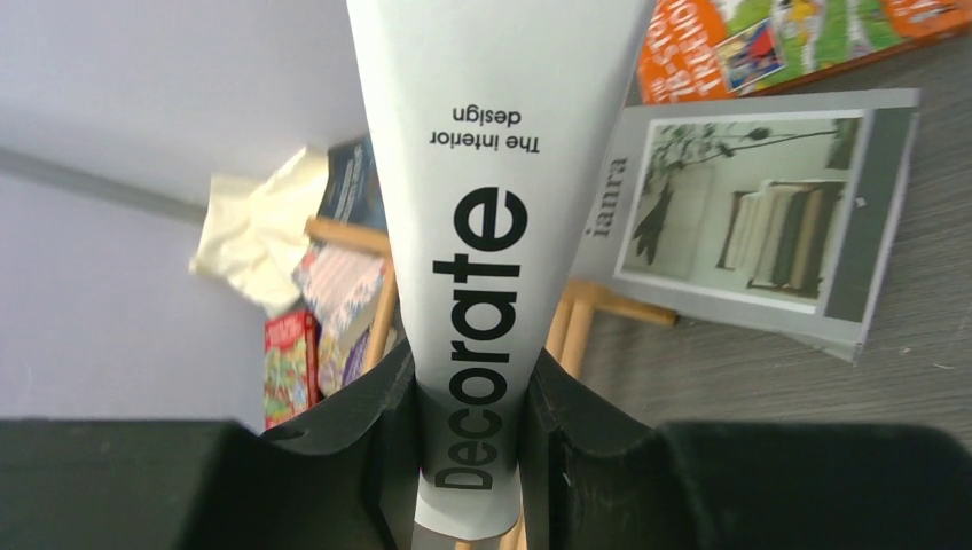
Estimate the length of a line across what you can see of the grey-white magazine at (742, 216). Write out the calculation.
Physical size ≈ 15.8 cm
Edges: (714, 321), (775, 97)
Apparent size = √((775 - 714)² + (321 - 97)²) = 232 px
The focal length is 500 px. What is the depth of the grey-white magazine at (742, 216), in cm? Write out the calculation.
Depth = focal length × physical size / apparent size = 500 × 15.8 / 232 = 34.1 cm
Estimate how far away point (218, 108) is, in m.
0.645
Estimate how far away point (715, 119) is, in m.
0.359
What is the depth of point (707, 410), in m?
0.360
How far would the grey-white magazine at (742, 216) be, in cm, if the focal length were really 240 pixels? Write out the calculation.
Depth = focal length × physical size / apparent size = 240 × 15.8 / 232 = 16.3 cm
